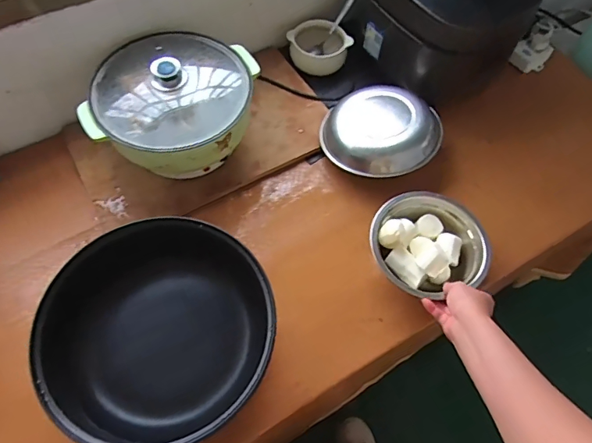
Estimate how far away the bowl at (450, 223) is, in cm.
66.5
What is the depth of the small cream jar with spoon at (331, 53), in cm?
85.0
